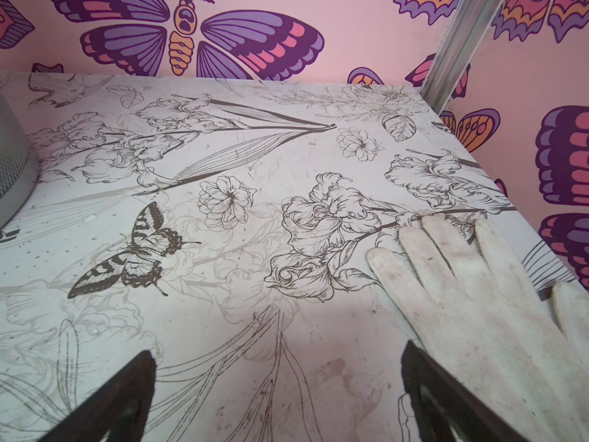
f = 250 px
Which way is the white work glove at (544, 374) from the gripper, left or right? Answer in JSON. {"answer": "right"}
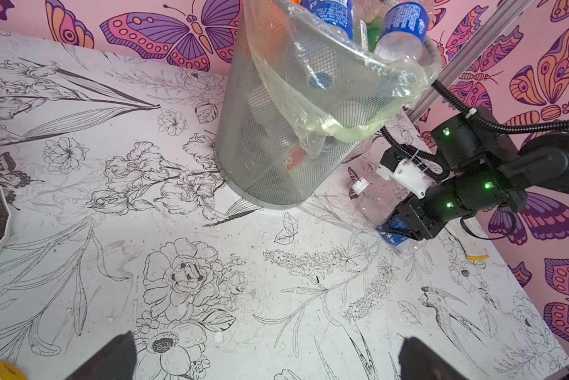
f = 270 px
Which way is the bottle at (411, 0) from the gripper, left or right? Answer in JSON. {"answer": "right"}
